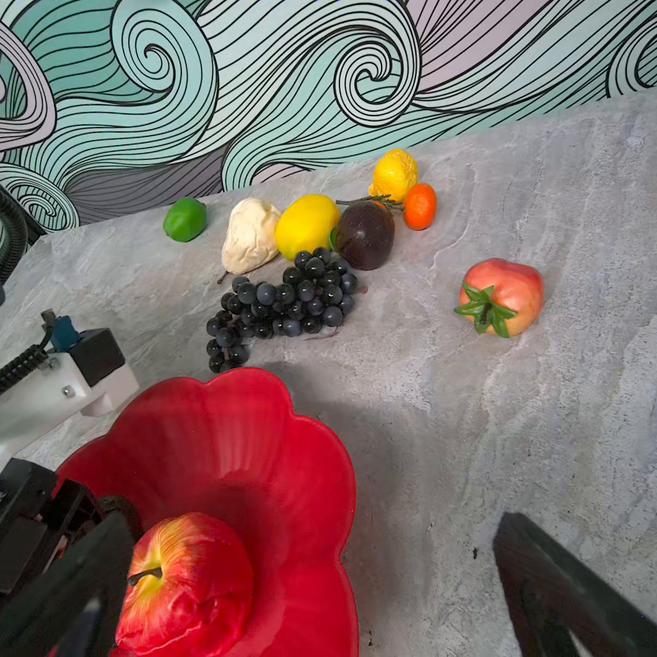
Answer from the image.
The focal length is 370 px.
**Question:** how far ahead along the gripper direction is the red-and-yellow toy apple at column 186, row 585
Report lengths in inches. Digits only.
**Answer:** 2.2

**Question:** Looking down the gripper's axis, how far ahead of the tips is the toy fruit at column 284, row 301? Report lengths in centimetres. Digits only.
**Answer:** 24.5

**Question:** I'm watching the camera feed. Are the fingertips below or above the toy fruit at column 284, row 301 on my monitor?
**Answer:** below

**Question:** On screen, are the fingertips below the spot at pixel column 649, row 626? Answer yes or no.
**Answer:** no

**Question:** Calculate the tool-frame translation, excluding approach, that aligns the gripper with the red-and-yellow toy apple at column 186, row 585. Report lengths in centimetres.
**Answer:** left by 6.5, down by 11.7

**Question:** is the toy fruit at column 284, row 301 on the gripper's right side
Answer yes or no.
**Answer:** no

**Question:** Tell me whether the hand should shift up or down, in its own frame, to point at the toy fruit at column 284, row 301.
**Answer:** down

